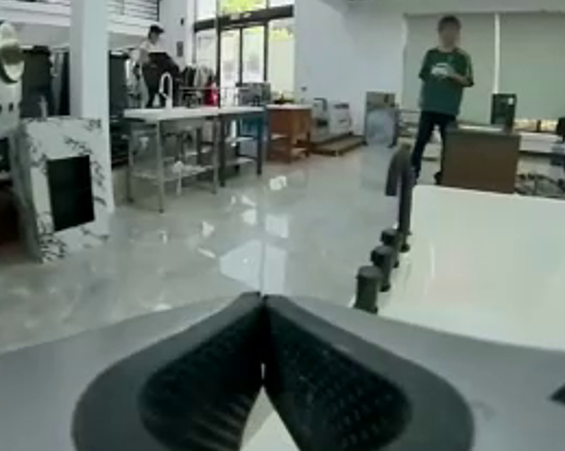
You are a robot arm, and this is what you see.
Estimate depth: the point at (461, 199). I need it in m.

1.32 m

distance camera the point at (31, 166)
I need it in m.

1.49 m

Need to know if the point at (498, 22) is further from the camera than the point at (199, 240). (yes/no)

yes

